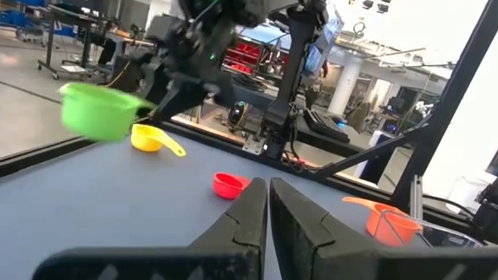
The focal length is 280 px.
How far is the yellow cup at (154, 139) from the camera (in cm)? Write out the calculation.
Real size ≈ 10.1 cm
Opposite edges: (131, 136), (176, 142)
Size in pixels = sqrt((176 - 131)^2 + (142 - 136)^2) = 45 px
Depth = focal length * real size / size in pixels = 280 * 10.1 / 45 = 62.8 cm
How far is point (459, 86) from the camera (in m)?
0.65
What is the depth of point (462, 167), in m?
3.26
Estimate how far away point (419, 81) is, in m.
4.14
